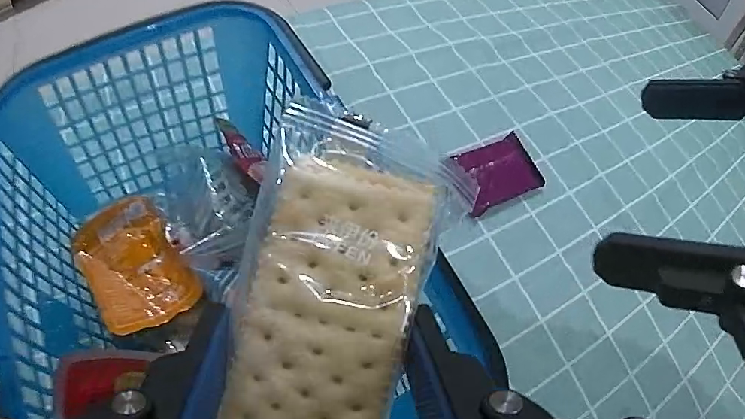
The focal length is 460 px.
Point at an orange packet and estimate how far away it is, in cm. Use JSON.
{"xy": [141, 280], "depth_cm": 24.0}
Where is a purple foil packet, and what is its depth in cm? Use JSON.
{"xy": [504, 172], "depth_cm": 33.5}
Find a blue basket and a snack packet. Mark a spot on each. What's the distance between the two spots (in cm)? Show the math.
Blue basket: at (71, 135), depth ≈ 25.5 cm
Snack packet: at (350, 216), depth ≈ 11.6 cm
Gap across the image ≈ 16.4 cm
Depth gap = 25.5 - 11.6 = 13.9 cm
Distance = sqrt(gap across the image^2 + depth gap^2) = sqrt(16.4^2 + 13.9^2) = 21.5 cm
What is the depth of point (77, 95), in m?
0.24
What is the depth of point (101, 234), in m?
0.26
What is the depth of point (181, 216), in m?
0.26
